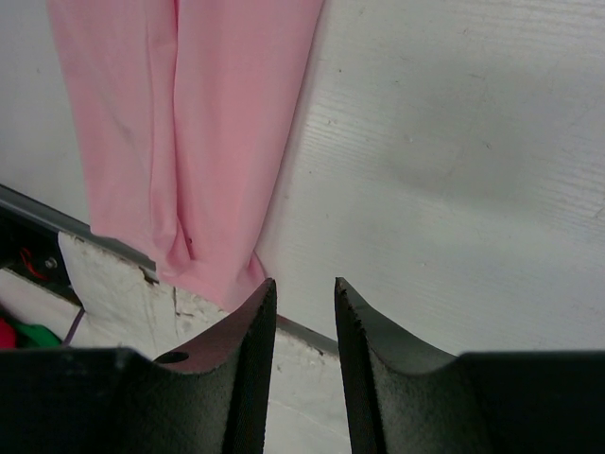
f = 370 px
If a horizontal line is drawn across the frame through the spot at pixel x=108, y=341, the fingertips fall above it.
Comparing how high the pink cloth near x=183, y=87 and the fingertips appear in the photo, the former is higher.
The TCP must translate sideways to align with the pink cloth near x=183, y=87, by 9 cm left.
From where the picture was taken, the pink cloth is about 26 cm away.
